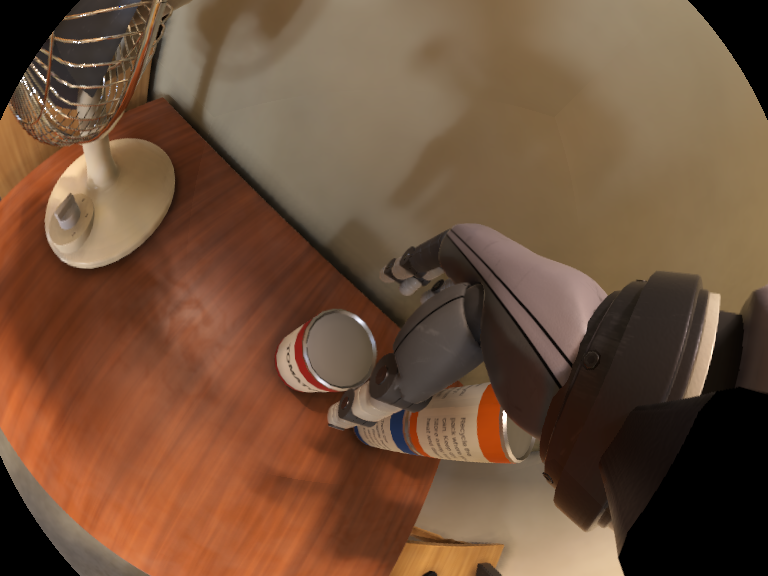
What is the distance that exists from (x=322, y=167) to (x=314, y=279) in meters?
0.150

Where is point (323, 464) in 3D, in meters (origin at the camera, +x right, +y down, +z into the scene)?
(-0.073, 0.213, 0.247)

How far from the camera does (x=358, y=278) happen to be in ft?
1.286

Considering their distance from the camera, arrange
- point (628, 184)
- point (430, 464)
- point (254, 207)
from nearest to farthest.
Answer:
point (628, 184)
point (254, 207)
point (430, 464)

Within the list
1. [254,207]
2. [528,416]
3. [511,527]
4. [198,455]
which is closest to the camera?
[528,416]

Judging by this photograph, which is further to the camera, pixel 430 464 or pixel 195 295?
pixel 430 464

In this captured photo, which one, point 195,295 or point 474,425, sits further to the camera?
point 195,295

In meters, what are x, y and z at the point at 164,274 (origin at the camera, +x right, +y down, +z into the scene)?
(-0.249, -0.015, 0.210)

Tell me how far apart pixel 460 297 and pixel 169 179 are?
14.49 inches

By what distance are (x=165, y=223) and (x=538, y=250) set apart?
0.445 meters

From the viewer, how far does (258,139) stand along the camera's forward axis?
27.9 centimetres

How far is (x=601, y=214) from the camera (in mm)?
180

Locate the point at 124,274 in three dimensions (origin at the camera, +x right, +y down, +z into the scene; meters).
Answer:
(-0.291, -0.015, 0.175)

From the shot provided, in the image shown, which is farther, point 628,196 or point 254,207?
point 254,207

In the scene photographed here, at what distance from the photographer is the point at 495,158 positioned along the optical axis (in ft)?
0.656

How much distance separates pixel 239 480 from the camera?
0.182 meters

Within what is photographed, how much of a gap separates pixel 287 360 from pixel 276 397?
68mm

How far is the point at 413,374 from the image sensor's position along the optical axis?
8.3 centimetres

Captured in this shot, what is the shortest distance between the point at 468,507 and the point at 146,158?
1.246m

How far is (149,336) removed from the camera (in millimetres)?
180

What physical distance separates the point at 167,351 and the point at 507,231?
1.262 ft

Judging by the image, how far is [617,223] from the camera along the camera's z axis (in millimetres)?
175

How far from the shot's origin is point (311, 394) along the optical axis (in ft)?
0.910
